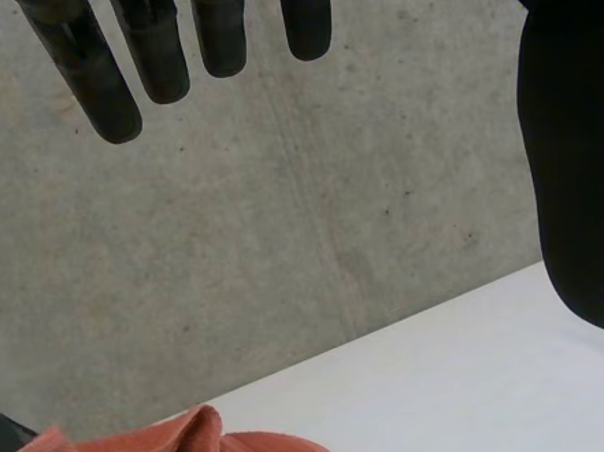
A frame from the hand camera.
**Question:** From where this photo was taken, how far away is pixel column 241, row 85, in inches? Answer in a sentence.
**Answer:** In camera coordinates, pixel column 241, row 85 has a depth of 27.4 inches.

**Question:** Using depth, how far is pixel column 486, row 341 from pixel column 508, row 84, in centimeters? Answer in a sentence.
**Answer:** A straight line from pixel column 486, row 341 to pixel column 508, row 84 would be 39.8 centimeters long.

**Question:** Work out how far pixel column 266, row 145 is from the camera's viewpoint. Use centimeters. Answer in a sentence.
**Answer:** The estimated depth of pixel column 266, row 145 from the camera is 70.6 centimeters.

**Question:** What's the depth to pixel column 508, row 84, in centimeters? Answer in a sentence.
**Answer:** Along the camera's viewing axis, pixel column 508, row 84 is 78.0 centimeters out.

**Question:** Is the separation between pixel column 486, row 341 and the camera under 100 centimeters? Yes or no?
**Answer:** yes

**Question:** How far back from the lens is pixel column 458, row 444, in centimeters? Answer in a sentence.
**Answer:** Pixel column 458, row 444 appears at a camera distance of 42.5 centimeters.

